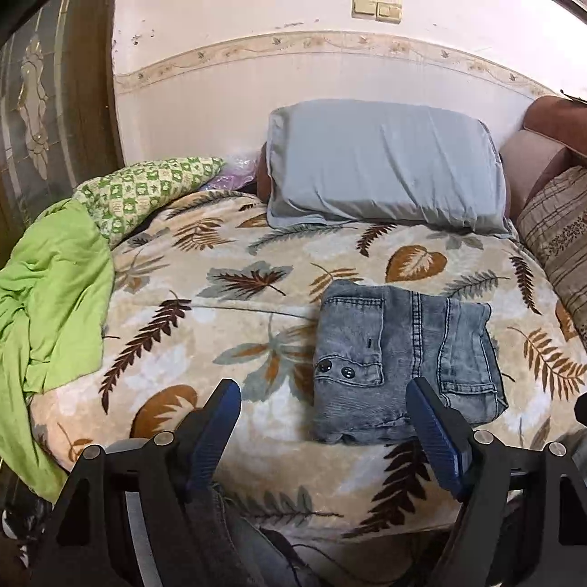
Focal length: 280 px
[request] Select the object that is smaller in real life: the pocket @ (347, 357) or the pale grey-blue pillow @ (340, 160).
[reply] pocket
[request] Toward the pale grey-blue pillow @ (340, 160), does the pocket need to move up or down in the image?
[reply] up
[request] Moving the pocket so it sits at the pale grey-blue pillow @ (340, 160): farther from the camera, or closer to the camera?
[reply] farther
